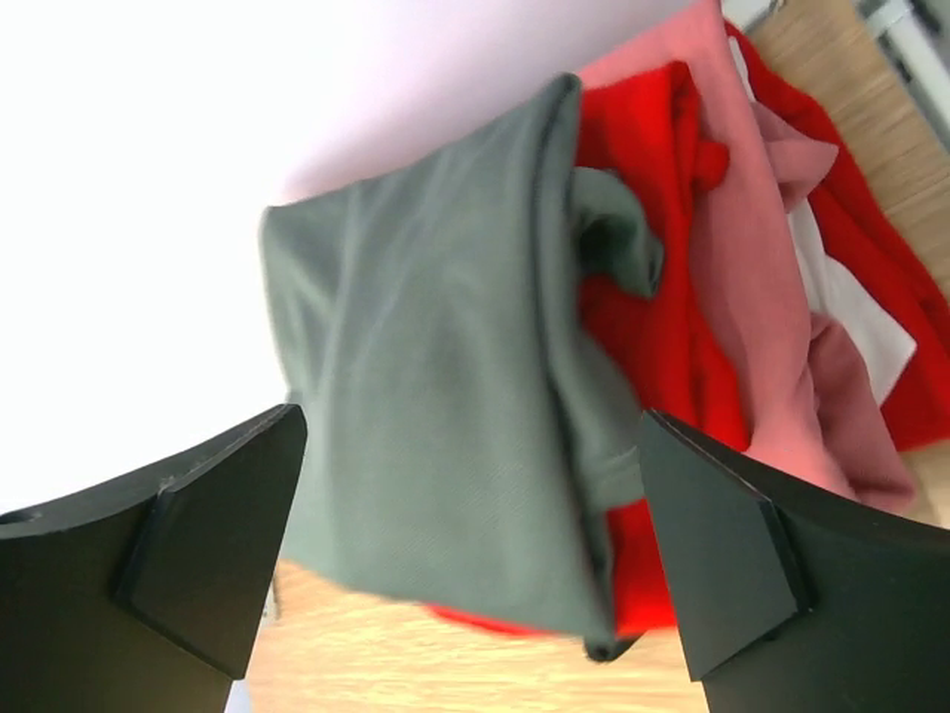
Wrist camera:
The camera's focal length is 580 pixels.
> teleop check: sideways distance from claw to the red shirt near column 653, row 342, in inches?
Just about 2.4in right.
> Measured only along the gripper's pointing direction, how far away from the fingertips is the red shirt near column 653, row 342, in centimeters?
4.6cm along the approach axis.
